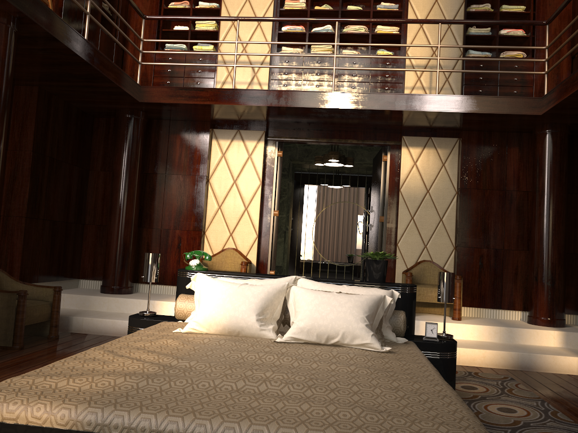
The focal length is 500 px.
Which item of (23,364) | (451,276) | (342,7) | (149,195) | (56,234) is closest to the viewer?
(451,276)

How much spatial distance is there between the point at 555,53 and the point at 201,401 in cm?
443

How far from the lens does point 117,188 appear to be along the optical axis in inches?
204

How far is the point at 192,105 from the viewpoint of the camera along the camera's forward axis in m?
4.95

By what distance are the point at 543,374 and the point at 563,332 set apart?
2.25 ft

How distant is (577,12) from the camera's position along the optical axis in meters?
5.24

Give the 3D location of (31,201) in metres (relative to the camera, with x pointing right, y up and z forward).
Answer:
(-2.37, 0.14, 4.60)

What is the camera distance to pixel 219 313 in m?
2.46

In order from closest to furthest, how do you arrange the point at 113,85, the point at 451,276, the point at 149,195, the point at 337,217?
the point at 451,276 → the point at 113,85 → the point at 149,195 → the point at 337,217

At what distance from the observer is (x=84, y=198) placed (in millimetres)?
5547

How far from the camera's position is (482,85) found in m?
5.41

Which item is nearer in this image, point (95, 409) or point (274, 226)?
point (95, 409)

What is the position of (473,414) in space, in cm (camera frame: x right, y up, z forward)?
(55, -59, 149)

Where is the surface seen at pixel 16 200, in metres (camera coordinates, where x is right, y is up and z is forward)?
(-2.48, 0.14, 4.56)

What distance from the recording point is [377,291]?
287 cm

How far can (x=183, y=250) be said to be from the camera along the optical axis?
17.9 ft

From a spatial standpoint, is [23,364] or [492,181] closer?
[23,364]

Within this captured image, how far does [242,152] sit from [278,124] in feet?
1.65

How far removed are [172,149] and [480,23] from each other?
3378mm

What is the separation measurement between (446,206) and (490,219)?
0.45m

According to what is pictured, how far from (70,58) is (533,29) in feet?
16.1

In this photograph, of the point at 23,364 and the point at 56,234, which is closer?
the point at 23,364

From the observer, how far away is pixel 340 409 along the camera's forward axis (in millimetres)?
1406
